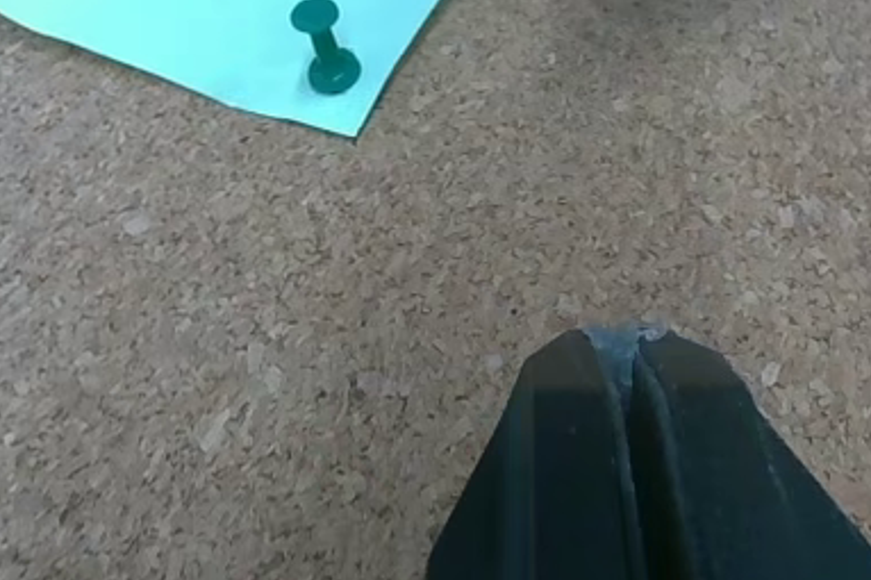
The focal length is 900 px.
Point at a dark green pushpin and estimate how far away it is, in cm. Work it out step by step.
Location: (335, 69)
Endpoints: (307, 1), (342, 92)
Apparent size = √((342 - 307)² + (92 - 1)²) = 97 px
Actual size ≈ 1.4 cm
Distance from the camera = focal length · actual size / apparent size = 900 · 1.4 / 97 = 13.0 cm
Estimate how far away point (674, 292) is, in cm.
11.2
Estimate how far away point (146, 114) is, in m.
0.135
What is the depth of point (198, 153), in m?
0.130
